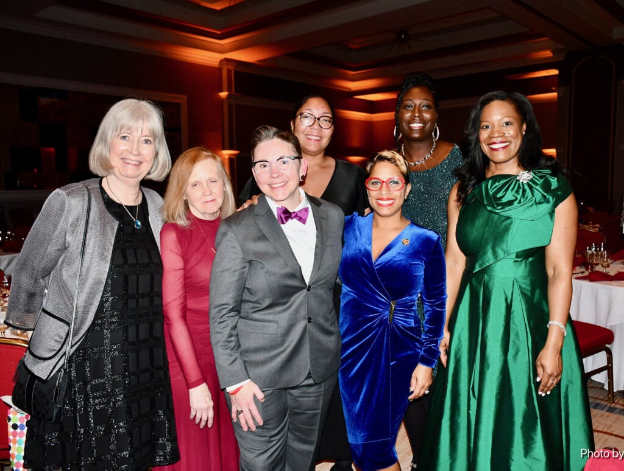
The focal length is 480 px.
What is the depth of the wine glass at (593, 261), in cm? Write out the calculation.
Opposite edges: (591, 249), (591, 271)
Actual span ≈ 18.5 cm
Apparent span = 271 - 249 = 22 px
Depth = focal length · actual span / apparent span = 480 · 18.5 / 22 = 403.6 cm
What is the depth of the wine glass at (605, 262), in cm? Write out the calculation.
Opposite edges: (605, 250), (604, 271)
Actual span ≈ 17.9 cm
Apparent span = √((605 - 604)² + (271 - 250)²) = 21 px
Depth = focal length · actual span / apparent span = 480 · 17.9 / 21 = 409.1 cm
